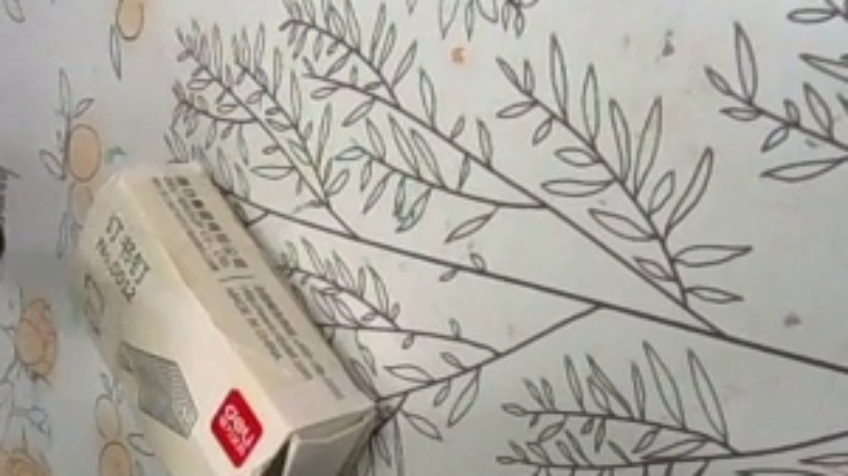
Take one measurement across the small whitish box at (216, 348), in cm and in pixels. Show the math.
Actual size ≈ 3.0 cm
Edges: (137, 406), (292, 294)
Size in the image = sqrt((292 - 137)^2 + (406 - 294)^2) = 191 px
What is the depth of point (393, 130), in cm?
14.8
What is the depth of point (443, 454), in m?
0.147
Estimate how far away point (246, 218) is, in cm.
17.4
